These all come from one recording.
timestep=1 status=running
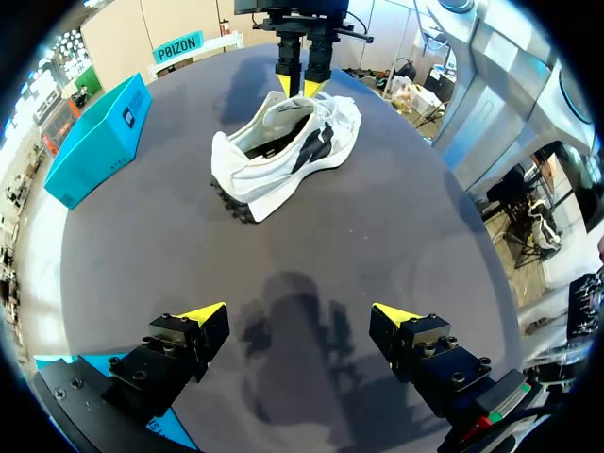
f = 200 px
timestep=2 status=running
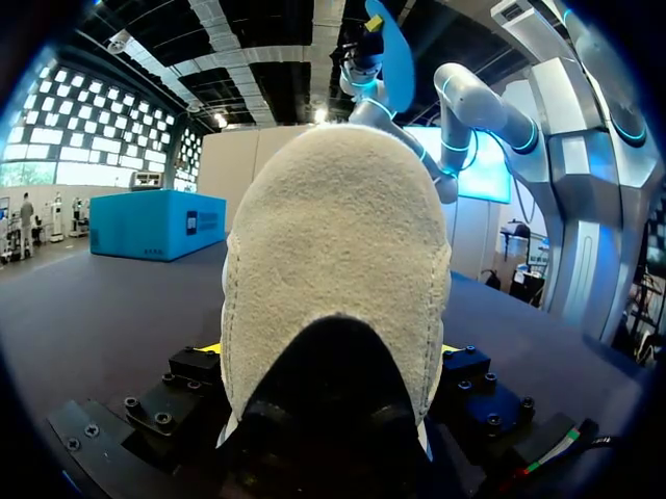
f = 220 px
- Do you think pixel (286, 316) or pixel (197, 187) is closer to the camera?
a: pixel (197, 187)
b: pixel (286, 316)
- b
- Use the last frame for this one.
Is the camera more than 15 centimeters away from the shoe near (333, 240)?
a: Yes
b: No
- b
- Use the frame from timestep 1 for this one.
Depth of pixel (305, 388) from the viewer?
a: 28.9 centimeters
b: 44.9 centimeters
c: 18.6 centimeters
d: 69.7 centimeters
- c
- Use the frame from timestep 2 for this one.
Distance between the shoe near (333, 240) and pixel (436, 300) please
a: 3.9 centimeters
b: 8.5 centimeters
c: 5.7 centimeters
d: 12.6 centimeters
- a
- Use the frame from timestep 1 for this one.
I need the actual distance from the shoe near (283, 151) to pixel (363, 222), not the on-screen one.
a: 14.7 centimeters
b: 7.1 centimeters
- a
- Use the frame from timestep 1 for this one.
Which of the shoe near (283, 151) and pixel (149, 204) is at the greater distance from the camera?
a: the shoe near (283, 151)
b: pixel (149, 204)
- b
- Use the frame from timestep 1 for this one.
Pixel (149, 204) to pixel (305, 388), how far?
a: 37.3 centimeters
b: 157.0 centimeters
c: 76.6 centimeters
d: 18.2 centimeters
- a
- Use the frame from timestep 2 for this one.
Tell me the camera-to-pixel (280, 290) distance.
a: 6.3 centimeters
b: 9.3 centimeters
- a
